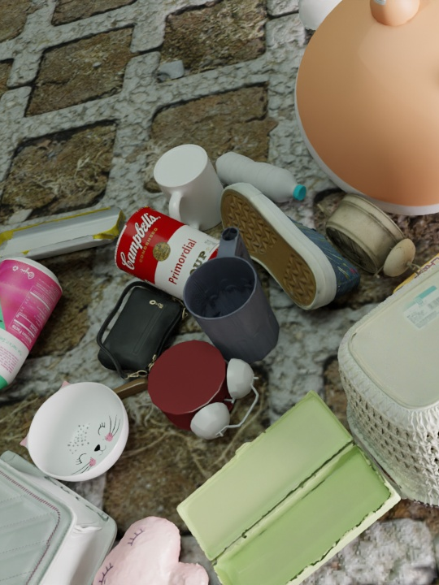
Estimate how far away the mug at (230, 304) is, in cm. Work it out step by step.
Edge pixels: (222, 231), (273, 349)
Physical size across the line of sight ≈ 14.6 cm
Size in the image = √((273 - 222)² + (349 - 231)²) = 129 px
Focal length ≈ 750 px
Depth = focal length × physical size / size in the image = 750 × 14.6 / 129 = 84.9 cm
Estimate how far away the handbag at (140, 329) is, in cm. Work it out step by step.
Edge pixels: (162, 290), (111, 370)
Physical size across the line of sight ≈ 11.3 cm
Size in the image = √((162 - 111)² + (370 - 290)²) = 95 px
Depth = focal length × physical size / size in the image = 750 × 11.3 / 95 = 89.2 cm
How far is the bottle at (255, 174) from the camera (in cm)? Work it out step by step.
Edge pixels: (215, 163), (306, 194)
Physical size across the line of sight ≈ 12.7 cm
Size in the image = √((306 - 215)² + (194 - 163)²) = 96 px
Depth = focal length × physical size / size in the image = 750 × 12.7 / 96 = 99.2 cm
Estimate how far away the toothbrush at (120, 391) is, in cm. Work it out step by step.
Edge pixels: (20, 442), (146, 386)
Physical size across the line of sight ≈ 16.3 cm
Size in the image = √((146 - 20)² + (442 - 386)²) = 138 px
Depth = focal length × physical size / size in the image = 750 × 16.3 / 138 = 88.6 cm
